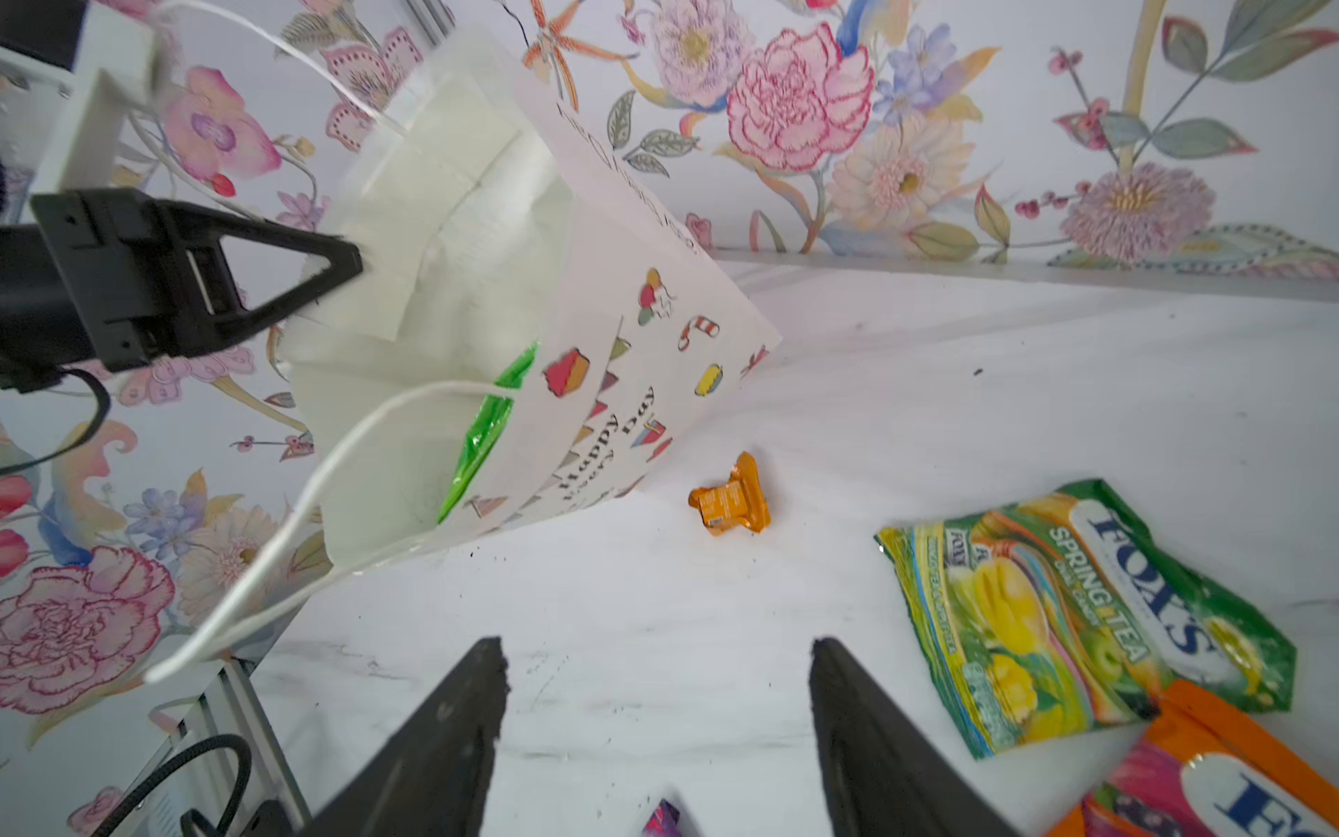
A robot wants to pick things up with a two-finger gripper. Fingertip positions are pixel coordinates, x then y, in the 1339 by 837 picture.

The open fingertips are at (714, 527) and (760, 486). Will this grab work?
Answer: No

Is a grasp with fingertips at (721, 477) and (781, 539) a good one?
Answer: Yes

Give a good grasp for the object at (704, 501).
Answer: [[699, 538], [778, 485]]

